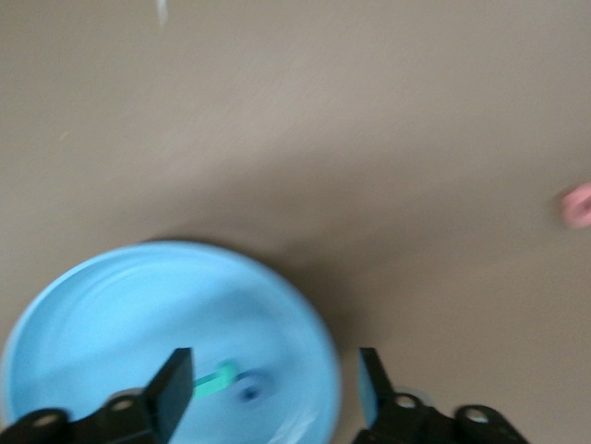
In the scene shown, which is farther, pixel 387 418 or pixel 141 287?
pixel 141 287

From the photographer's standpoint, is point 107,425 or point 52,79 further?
point 52,79

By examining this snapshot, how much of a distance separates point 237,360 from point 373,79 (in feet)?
0.63

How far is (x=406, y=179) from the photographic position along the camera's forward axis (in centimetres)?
22.0

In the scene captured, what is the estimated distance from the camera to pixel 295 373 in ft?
0.75

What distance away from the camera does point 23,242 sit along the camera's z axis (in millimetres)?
213

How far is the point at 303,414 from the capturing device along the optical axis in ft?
0.76

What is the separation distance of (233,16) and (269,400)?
0.773ft

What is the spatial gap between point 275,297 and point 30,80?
183mm

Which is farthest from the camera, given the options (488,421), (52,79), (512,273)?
(512,273)

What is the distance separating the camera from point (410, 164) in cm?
21.8

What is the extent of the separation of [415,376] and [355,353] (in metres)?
0.05

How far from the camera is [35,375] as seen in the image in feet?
0.70

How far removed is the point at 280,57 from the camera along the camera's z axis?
0.20 meters

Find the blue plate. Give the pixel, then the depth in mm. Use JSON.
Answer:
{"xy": [91, 305], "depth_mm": 215}

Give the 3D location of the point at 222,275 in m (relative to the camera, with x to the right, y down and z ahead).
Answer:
(-0.045, 0.029, 0.213)

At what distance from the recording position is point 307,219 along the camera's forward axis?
22.1 cm

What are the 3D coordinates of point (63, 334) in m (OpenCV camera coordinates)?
(-0.143, 0.066, 0.216)
